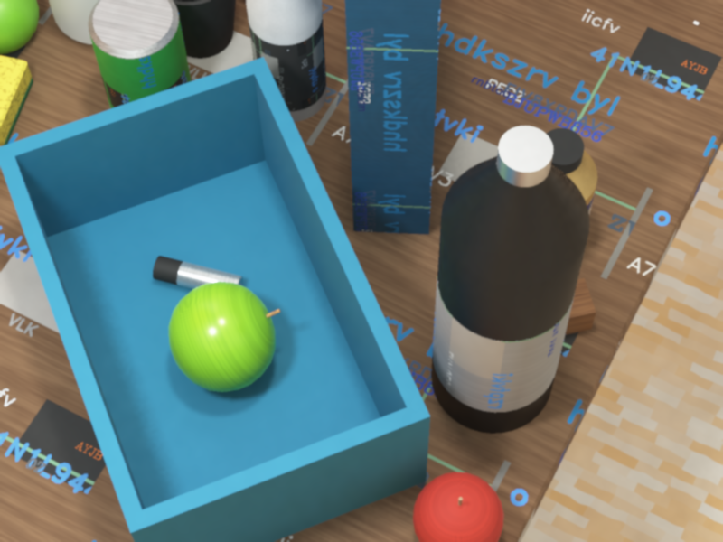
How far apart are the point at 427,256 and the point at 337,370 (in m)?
0.12

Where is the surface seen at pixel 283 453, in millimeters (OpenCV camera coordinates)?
(-55, 129, 1108)

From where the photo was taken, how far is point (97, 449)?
1.11 meters

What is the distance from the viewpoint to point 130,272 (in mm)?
1176

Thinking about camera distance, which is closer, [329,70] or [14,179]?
[14,179]

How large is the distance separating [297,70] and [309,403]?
0.25 meters

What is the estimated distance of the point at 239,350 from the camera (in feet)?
3.52

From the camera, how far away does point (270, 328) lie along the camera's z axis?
1.10 metres

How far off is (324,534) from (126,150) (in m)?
0.31

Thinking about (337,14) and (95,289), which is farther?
(337,14)

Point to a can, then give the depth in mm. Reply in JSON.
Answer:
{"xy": [137, 48], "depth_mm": 1125}

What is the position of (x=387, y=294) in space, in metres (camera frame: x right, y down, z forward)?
(0.019, 0.017, 1.168)

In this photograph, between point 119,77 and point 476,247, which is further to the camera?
point 119,77

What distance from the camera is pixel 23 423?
1.12 metres

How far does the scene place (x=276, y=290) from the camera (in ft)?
3.83

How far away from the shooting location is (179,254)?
46.56 inches

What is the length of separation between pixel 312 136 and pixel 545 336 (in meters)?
0.33

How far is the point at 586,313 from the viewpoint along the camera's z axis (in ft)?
3.70
